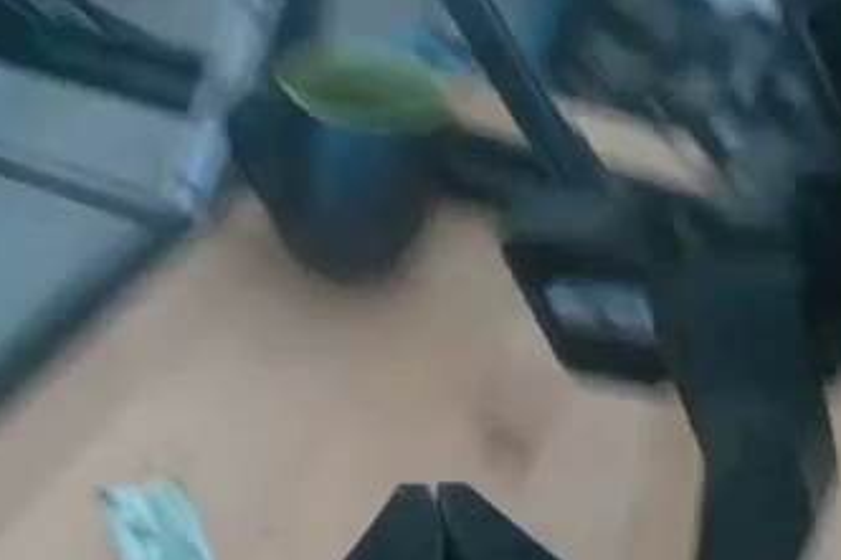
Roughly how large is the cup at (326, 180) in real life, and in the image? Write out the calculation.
Physical size ≈ 12.6 cm
Opposite edges: (309, 266), (355, 43)
Size in the image = √((355 - 309)² + (266 - 43)²) = 228 px
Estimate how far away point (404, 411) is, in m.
0.41
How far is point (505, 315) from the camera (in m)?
0.47
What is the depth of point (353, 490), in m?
0.37
